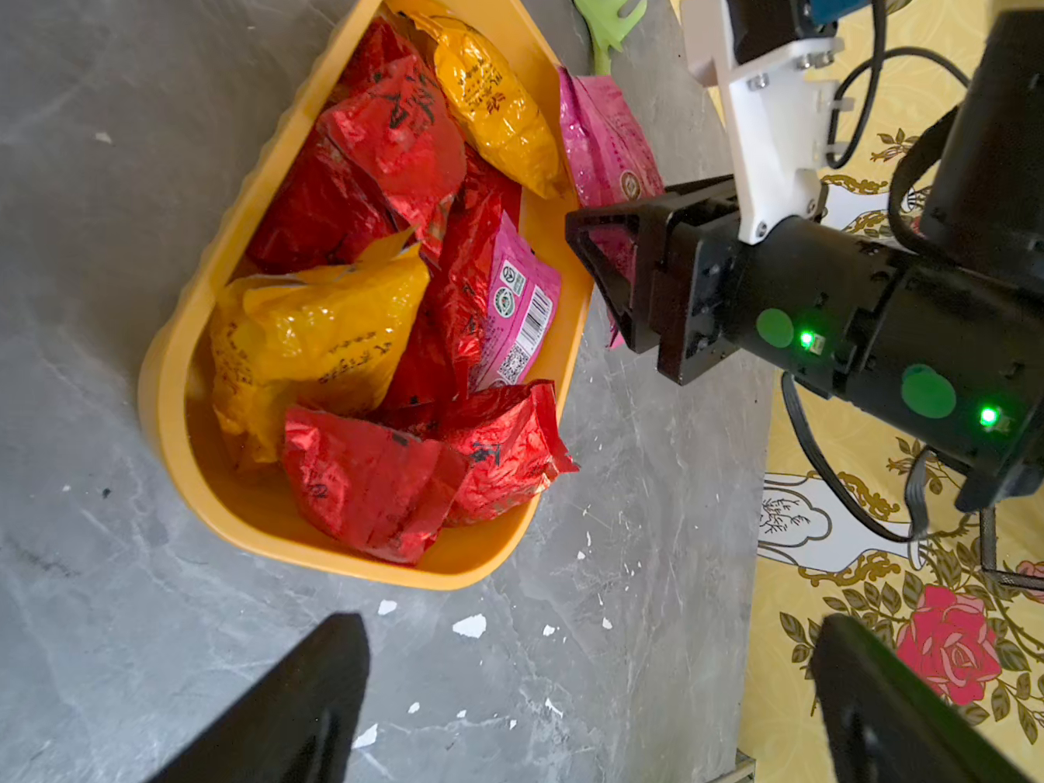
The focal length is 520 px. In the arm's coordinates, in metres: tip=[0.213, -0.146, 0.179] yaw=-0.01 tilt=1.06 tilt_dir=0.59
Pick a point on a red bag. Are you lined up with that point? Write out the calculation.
Red bag: at (373, 482)
Where the gripper would land if lowered vertically: (280, 539)
Gap right in the picture ≈ 0.018 m
Gap up in the picture ≈ 0.015 m
Picture right, in the arm's axes = (cos(yaw), sin(yaw)) = (cos(-0.01), sin(-0.01)) = (1.000, -0.010)
Picture up, in the arm's axes = (-sin(yaw), cos(yaw)) = (0.010, 1.000)
Move = gap right * picture right + gap up * picture up = 0.018 * (1.000, -0.010) + 0.015 * (0.010, 1.000) = (0.018, 0.015) m
New position = tip + move = (0.213, -0.146) + (0.018, 0.015) = (0.231, -0.131) m
Distance to move = sqrt(0.018^2 + 0.015^2) = 0.023 m
Lined up (within 0.02 m)? 0.023 >= 0.02, so no
